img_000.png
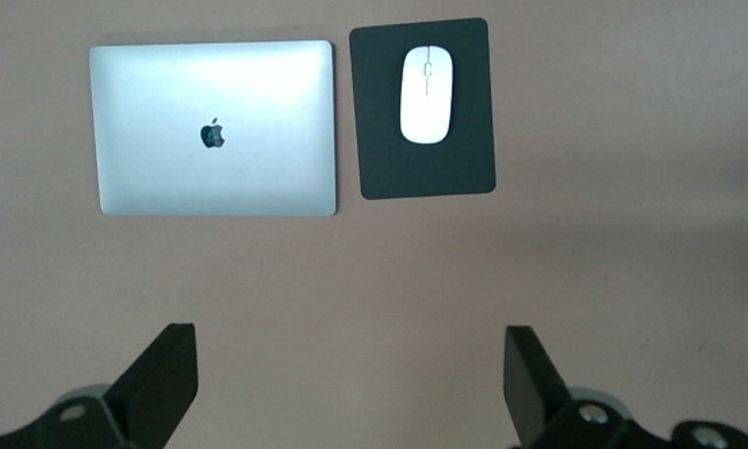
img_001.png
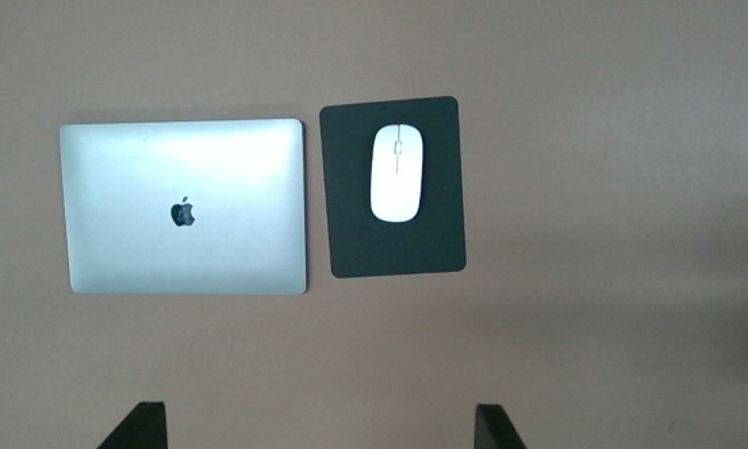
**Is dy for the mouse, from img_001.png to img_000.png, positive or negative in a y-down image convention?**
negative

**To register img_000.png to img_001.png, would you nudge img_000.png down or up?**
down

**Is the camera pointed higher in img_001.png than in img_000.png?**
yes

